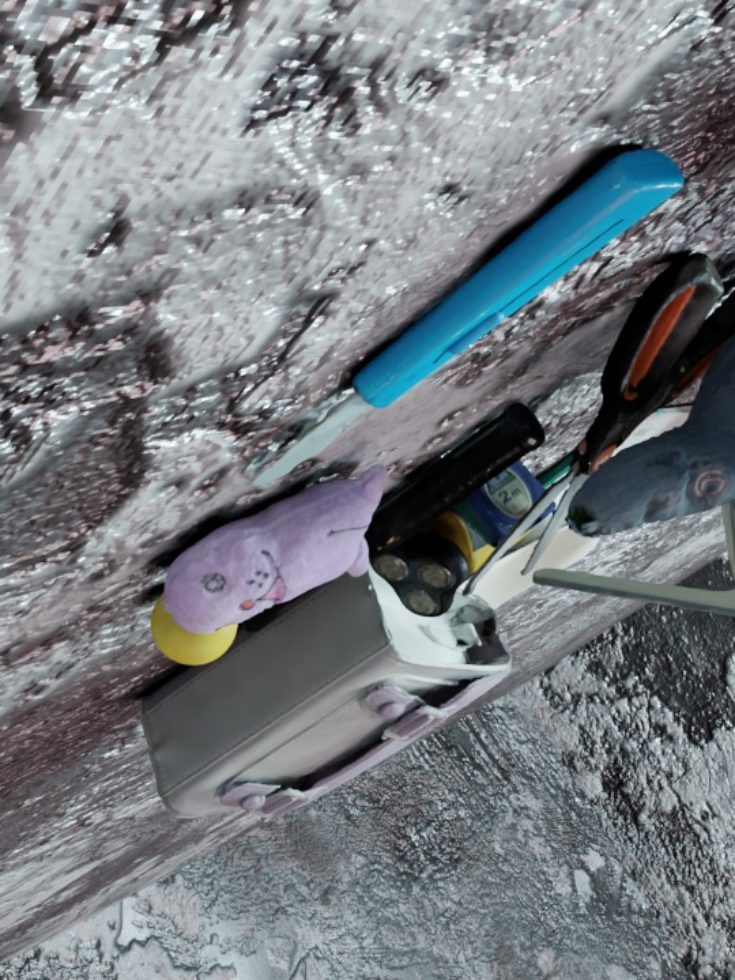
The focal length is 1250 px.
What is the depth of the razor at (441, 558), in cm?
75.9
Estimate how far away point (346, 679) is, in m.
0.740
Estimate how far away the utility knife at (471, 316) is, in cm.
46.0
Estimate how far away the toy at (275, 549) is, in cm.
56.4
